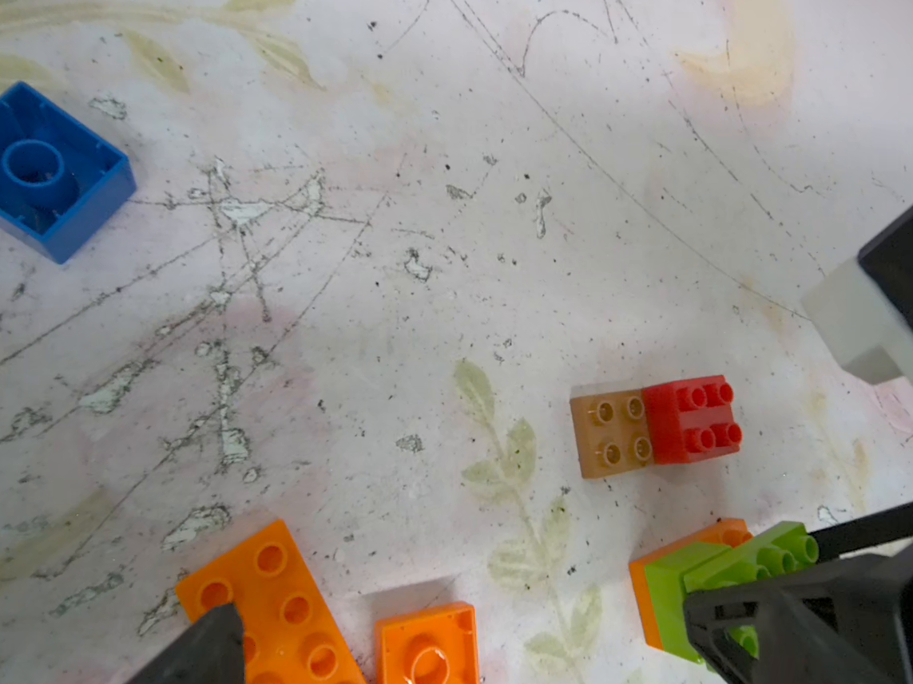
on the wrist cam picture how far up or down is the blue square from where the fingers aim
Reply in plain English. Around 5.9 centimeters up, I think.
What is the projected distance from the fingertips to the blue square along the approach direction? Reply in plain English. Still 9.1 centimeters.
You're trying to reach the blue square. Move left or right? Reply in plain English. From what I can see, left.
